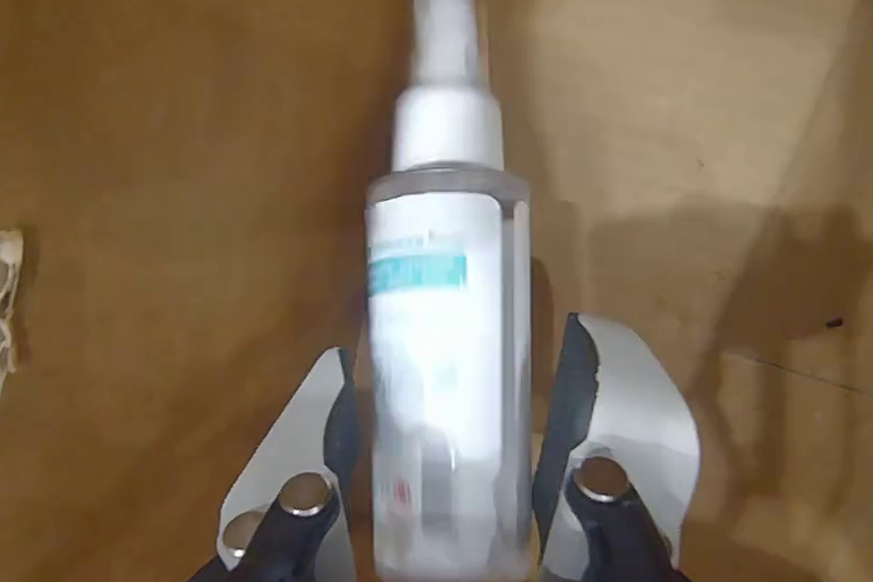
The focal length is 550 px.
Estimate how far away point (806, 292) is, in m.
0.147
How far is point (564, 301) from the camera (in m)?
0.169
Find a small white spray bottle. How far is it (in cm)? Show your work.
Position in the image: (449, 327)
Opposite edges: (368, 290), (530, 290)
Apparent span = 530 - 368 = 162 px
True span ≈ 3.2 cm
Depth = focal length × true span / apparent span = 550 × 3.2 / 162 = 10.9 cm
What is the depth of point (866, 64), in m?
0.127
